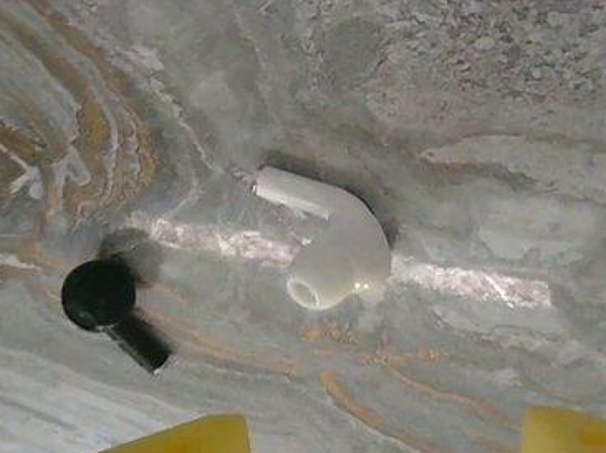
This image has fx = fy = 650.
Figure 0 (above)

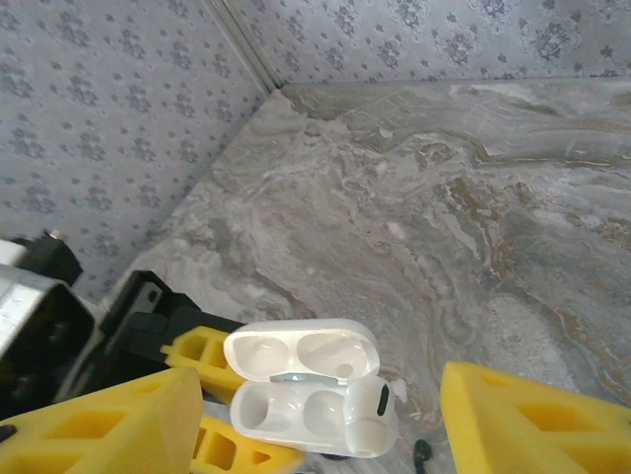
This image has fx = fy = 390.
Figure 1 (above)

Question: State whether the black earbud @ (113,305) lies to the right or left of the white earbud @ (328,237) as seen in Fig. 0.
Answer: left

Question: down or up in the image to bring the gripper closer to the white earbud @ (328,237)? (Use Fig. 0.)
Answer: up

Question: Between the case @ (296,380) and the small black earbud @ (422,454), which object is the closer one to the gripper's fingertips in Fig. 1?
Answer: the case

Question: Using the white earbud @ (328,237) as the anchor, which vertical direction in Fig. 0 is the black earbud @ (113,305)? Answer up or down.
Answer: down

